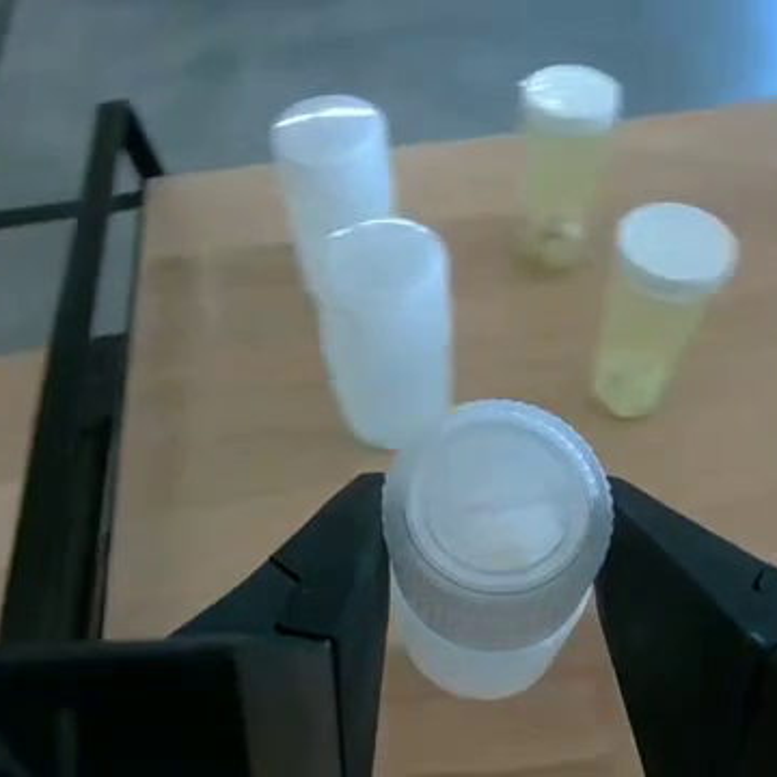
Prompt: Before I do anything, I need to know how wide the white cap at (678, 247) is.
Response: 28 millimeters

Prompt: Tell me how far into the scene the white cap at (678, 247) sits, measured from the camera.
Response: 164 millimeters

